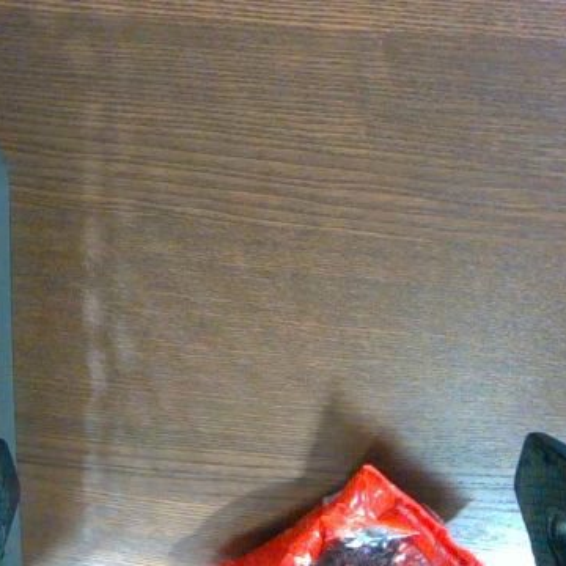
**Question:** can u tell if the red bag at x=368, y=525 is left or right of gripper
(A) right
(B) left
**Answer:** A

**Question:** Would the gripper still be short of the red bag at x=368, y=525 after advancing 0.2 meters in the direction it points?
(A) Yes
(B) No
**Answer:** B

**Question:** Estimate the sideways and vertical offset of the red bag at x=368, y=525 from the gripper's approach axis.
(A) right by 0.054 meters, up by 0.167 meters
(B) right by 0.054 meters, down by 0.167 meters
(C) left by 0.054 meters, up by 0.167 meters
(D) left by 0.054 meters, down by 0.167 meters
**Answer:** B

